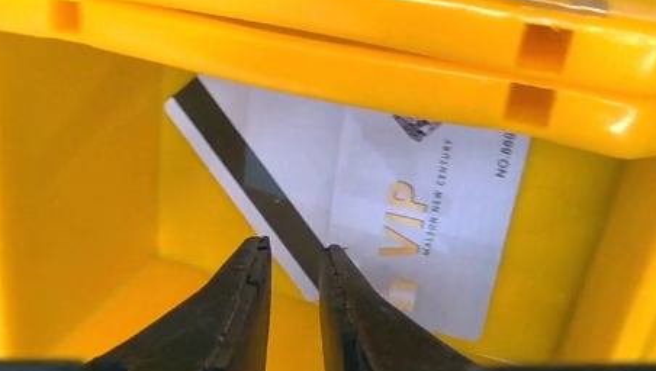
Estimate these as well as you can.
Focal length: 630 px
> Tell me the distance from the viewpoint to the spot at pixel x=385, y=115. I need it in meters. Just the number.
0.187
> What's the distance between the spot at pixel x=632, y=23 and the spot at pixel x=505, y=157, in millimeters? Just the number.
90
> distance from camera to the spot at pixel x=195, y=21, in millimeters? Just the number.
112
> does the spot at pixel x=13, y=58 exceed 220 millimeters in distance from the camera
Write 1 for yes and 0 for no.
0
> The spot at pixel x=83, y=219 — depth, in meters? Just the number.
0.184
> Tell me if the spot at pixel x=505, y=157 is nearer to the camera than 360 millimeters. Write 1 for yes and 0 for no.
1
